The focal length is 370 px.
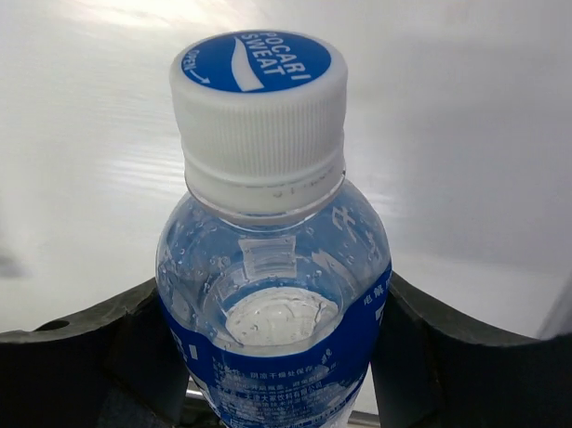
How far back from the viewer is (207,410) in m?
0.364

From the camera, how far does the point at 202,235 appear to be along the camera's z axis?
0.090 meters

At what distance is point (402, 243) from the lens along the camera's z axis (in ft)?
0.837

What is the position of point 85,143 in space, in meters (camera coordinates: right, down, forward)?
(-0.139, -0.049, 0.256)

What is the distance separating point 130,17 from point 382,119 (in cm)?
15.9

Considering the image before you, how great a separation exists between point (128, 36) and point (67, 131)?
0.083m

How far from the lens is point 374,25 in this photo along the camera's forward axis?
0.642ft

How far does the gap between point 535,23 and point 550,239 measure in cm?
13.7

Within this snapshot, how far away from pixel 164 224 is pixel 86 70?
0.374ft

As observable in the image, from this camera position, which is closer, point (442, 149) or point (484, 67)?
point (484, 67)

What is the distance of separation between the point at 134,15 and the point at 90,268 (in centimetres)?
20.4

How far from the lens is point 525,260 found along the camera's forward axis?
24.7 centimetres

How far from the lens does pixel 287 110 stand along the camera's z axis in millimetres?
67

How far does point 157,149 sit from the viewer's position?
250mm

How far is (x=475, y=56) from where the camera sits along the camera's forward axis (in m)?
0.195

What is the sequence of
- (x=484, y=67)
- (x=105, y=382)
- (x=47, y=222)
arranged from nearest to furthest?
1. (x=105, y=382)
2. (x=484, y=67)
3. (x=47, y=222)

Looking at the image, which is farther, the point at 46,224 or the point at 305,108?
the point at 46,224

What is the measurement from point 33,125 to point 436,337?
289 millimetres

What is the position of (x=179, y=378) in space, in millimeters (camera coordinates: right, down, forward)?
(-34, 52, 116)

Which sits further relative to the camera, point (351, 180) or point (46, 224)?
point (46, 224)

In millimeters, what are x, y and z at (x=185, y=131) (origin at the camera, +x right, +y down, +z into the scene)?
(-20, -17, 75)

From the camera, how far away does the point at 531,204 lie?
8.97 inches

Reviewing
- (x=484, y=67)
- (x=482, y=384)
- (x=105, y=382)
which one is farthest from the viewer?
(x=484, y=67)
